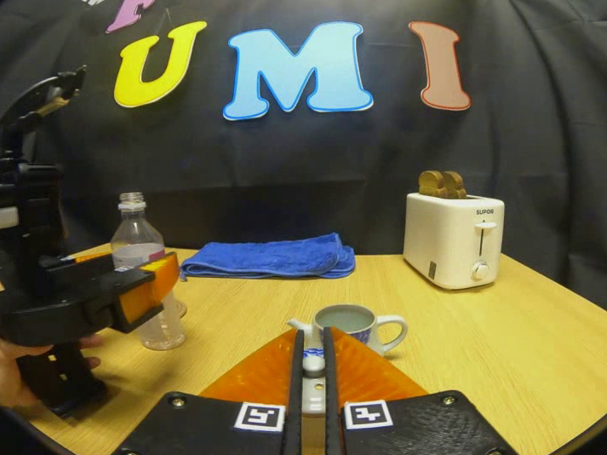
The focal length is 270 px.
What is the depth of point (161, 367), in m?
0.215
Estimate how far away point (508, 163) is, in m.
0.566
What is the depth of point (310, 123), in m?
0.585
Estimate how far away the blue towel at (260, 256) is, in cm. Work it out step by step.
True size ≈ 33.7 cm
Opposite edges: (193, 256), (353, 256)
Size in the image = 353 − 193 = 160 px
Distance from the camera = focal length × true size ÷ size in the image = 270 × 33.7 ÷ 160 = 56.9 cm
